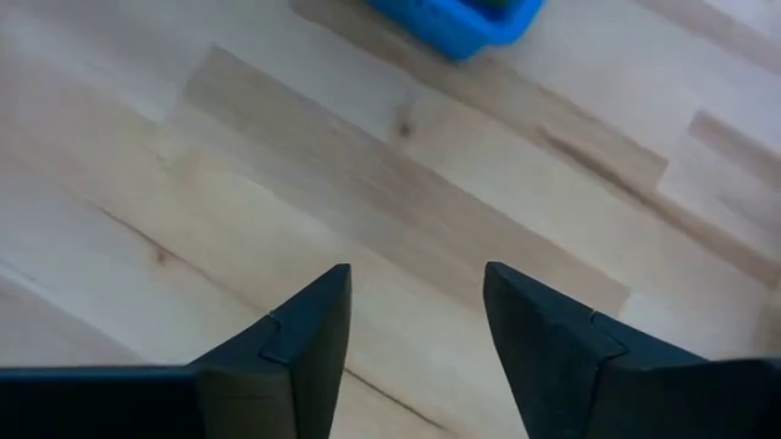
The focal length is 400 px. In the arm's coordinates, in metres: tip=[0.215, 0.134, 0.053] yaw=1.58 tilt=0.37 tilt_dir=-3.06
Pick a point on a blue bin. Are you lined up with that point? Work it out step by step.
Blue bin: at (458, 24)
Going straight down, the gripper lands at: (417, 262)
Offset right in the image: about 0.010 m
Offset up in the image: about 0.081 m
Image right, in the arm's axes = (cos(yaw), sin(yaw)) = (cos(1.58), sin(1.58)) = (-0.009, 1.000)
Image up, in the arm's axes = (-sin(yaw), cos(yaw)) = (-1.000, -0.009)
Move = offset right * image right + offset up * image up = 0.010 * (-0.009, 1.000) + 0.081 * (-1.000, -0.009) = (-0.081, 0.009) m
Goal = tip + move = (0.215, 0.134) + (-0.081, 0.009) = (0.134, 0.143) m
Length of the move = sqrt((-0.081)^2 + 0.009^2) = 0.081 m
Lined up (within 0.02 m)? 0.081 >= 0.02, so no
